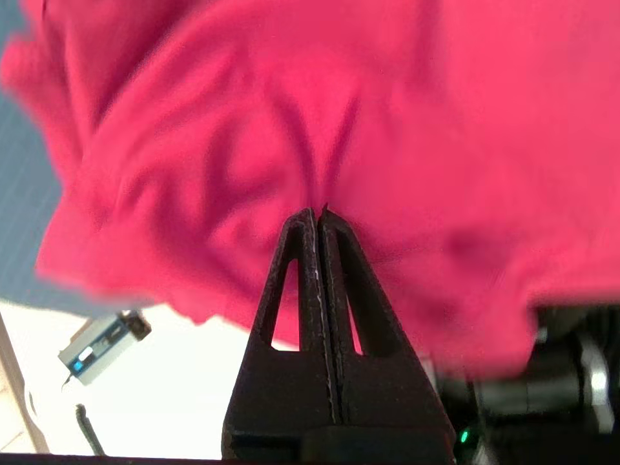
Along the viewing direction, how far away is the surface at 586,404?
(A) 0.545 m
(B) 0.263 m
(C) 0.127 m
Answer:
A
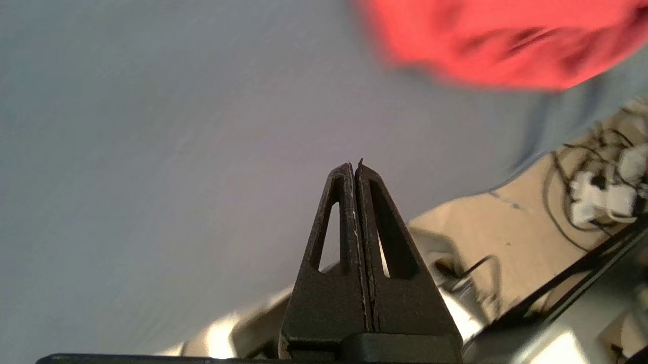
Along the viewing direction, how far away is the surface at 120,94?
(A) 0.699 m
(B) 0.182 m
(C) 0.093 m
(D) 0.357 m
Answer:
B
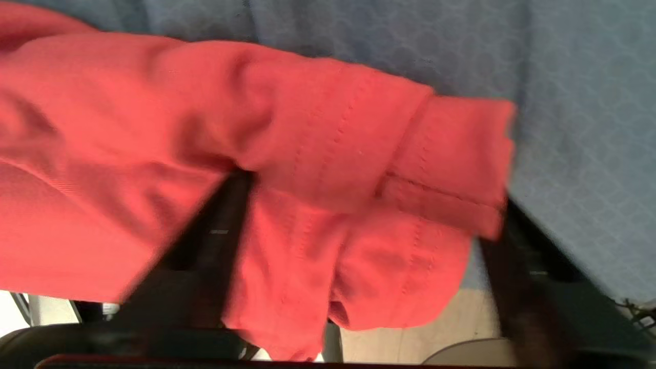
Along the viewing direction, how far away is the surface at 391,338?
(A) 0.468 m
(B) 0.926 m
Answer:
B
